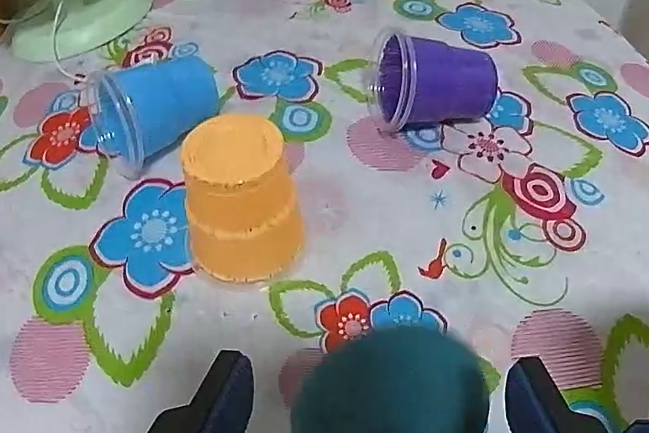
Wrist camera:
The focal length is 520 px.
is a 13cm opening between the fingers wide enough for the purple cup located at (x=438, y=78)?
Yes

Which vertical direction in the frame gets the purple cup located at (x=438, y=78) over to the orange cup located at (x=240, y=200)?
down

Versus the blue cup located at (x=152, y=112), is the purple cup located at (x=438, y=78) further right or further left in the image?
right

